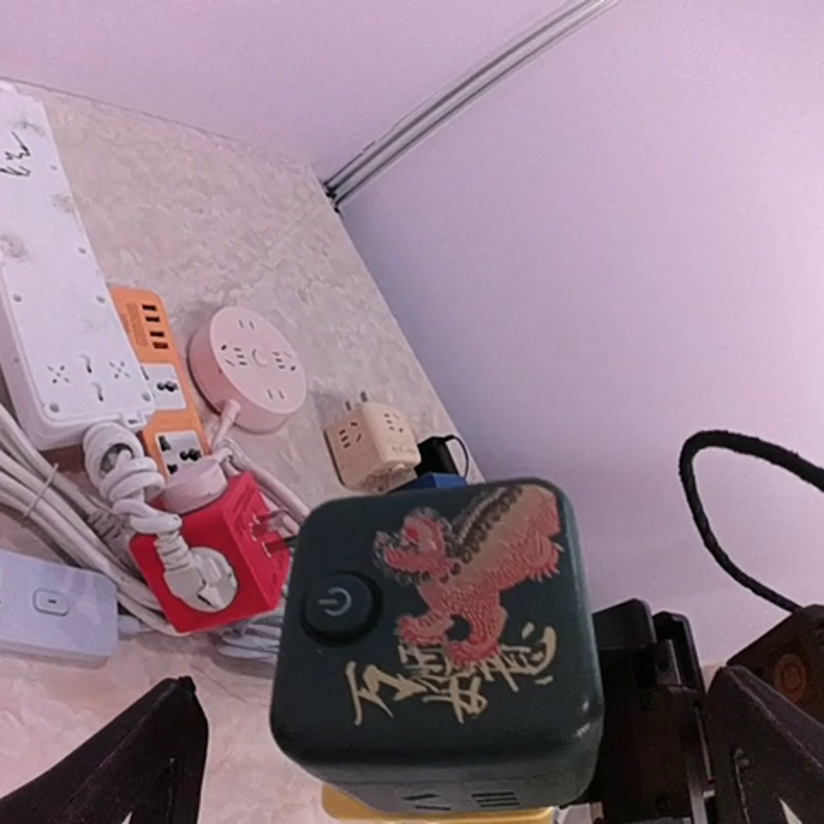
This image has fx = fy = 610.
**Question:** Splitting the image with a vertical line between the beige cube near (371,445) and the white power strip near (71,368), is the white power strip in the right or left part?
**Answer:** Left

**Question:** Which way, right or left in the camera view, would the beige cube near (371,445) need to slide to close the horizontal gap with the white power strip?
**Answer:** Left

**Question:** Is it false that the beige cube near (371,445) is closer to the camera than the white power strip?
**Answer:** Yes

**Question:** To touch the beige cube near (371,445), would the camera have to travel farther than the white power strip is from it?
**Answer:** Yes

